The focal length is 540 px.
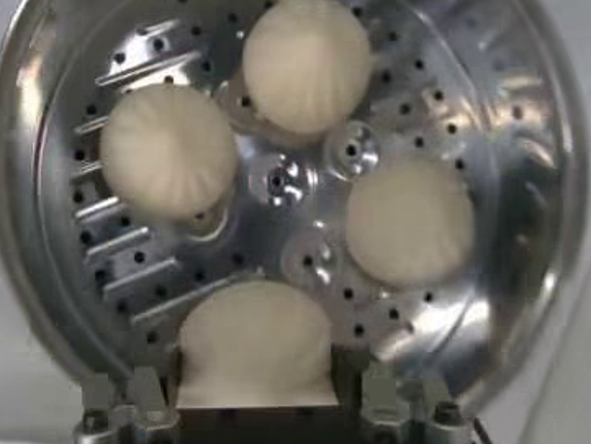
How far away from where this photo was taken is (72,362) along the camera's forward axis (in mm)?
237

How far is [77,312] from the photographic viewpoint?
0.283m

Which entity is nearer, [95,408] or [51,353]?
[95,408]

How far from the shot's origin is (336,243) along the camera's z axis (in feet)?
1.077

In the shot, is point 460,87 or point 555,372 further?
point 555,372

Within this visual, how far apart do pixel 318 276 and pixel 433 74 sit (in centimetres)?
14.2

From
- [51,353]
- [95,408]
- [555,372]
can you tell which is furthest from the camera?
[555,372]

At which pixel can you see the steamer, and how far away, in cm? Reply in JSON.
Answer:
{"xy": [501, 179], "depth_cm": 33.2}

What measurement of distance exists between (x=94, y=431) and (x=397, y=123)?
25.8cm

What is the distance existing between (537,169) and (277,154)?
0.143m

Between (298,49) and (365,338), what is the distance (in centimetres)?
16.8

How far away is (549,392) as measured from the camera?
0.509 metres

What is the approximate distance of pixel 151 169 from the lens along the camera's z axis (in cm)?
26.7

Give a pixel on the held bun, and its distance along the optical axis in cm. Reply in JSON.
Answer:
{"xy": [259, 343], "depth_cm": 22.9}

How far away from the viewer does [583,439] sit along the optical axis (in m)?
0.503

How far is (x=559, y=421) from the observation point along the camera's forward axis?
0.507 m

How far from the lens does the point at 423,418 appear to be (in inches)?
6.41

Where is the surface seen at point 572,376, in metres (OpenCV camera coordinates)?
(0.250, 0.141, 0.513)

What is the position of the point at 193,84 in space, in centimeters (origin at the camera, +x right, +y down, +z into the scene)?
(-6.1, -8.2, 32.3)
